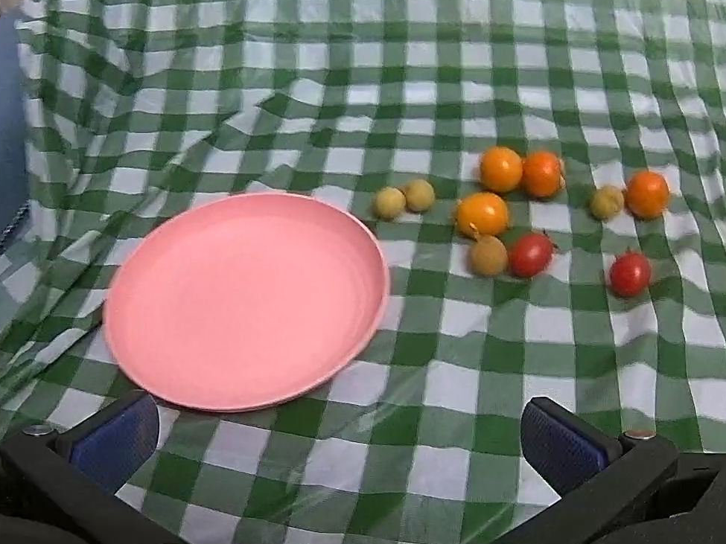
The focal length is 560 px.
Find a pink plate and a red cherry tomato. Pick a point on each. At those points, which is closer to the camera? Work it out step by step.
Pink plate: pixel (244, 301), depth ≈ 38.7 cm
Red cherry tomato: pixel (629, 274), depth ≈ 34.8 cm
Depths: 34.8 < 38.7
Closer to the camera: red cherry tomato
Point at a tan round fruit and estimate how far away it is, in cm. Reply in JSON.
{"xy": [488, 254], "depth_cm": 38.2}
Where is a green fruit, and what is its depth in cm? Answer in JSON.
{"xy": [418, 194], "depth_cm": 44.3}
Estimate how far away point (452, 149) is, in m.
0.493
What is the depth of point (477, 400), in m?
0.317
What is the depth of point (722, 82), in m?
0.490
